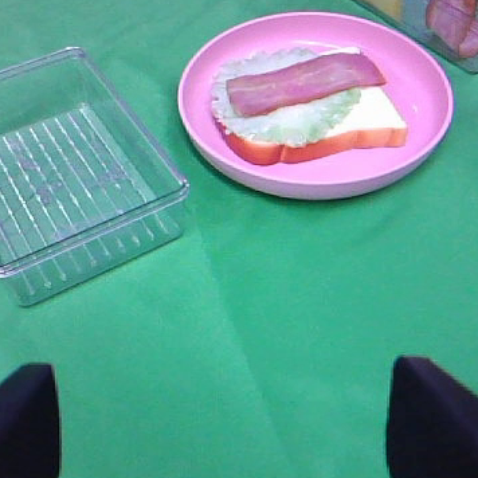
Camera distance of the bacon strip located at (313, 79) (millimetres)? 521
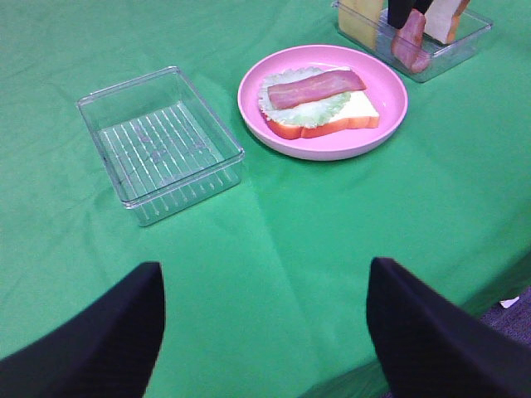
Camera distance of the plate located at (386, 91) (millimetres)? 535
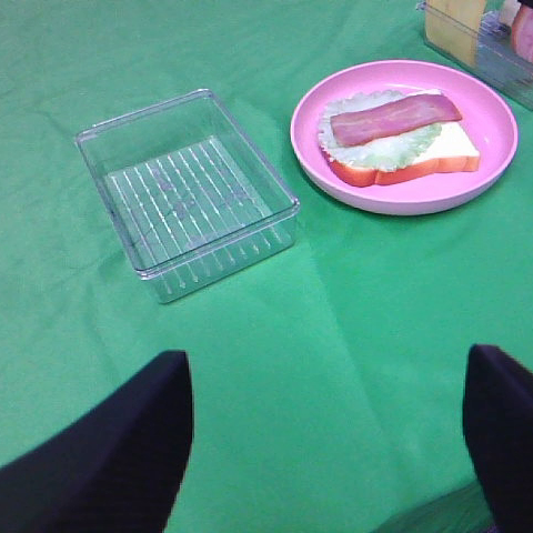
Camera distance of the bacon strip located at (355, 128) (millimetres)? 514
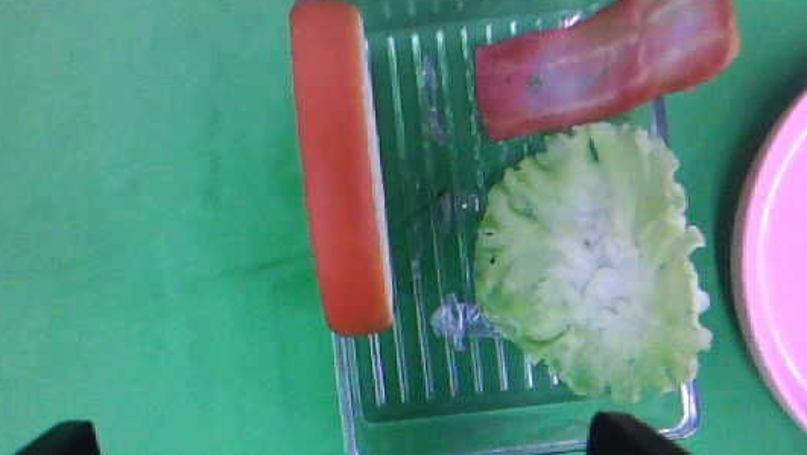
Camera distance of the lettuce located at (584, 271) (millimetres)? 324
